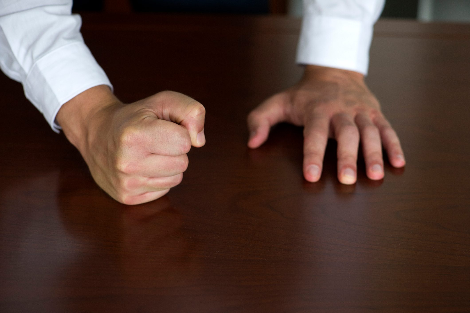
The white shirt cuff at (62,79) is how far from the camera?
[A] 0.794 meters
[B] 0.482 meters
A
